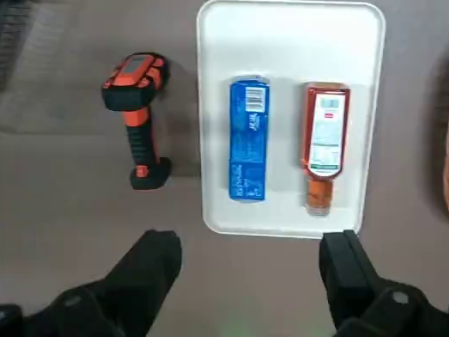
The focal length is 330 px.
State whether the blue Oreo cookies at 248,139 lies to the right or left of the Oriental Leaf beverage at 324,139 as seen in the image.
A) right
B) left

B

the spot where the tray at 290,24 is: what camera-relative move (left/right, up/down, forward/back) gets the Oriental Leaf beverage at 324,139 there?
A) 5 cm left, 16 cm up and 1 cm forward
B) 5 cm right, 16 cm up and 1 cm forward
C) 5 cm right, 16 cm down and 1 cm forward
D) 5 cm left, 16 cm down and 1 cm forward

A

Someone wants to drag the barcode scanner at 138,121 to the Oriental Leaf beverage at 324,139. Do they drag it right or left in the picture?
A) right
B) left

A

